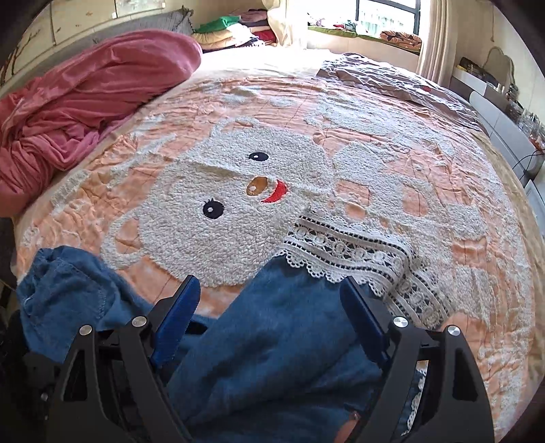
how far away is the pant leg at pixel <279, 327> from the camera in this shot
Answer in centimeters.
Depth: 13.5 centimetres.
What's the camera's distance to the spot at <116, 303> (centimeters)?
It's roughly 13.8 centimetres from the lens.
I wonder if the peach cover at pixel <425, 177> is further away from the camera than the spot at <386, 363>. True or false?
True
As seen in the photo, which lies farther from the camera: the spot at <106, 186> or the spot at <324, 49>?
It's the spot at <324, 49>.
